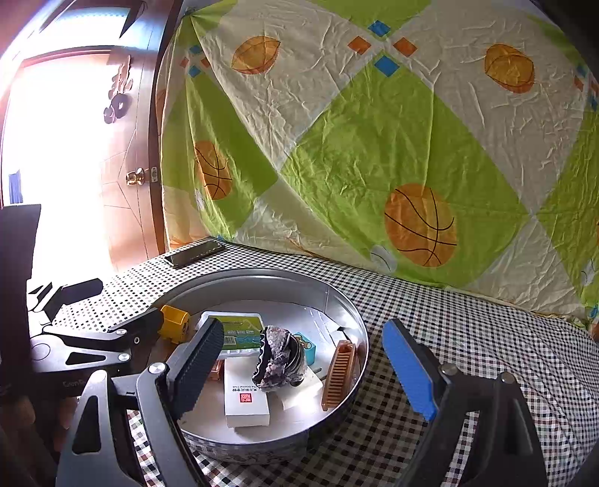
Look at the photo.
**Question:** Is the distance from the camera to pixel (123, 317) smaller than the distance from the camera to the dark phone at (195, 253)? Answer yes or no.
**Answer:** yes

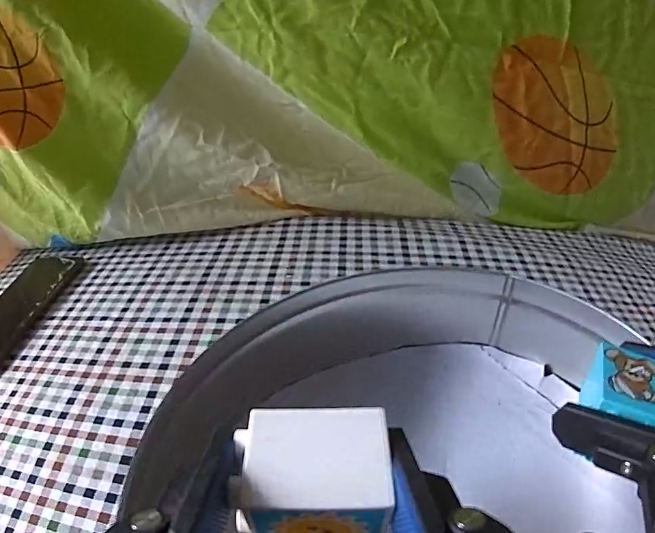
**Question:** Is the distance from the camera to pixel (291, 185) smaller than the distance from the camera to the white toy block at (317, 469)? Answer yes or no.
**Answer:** no

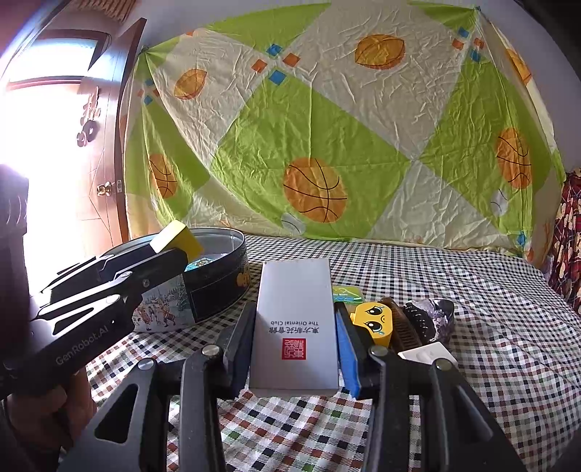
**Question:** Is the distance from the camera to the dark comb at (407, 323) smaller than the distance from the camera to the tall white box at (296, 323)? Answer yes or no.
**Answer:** no

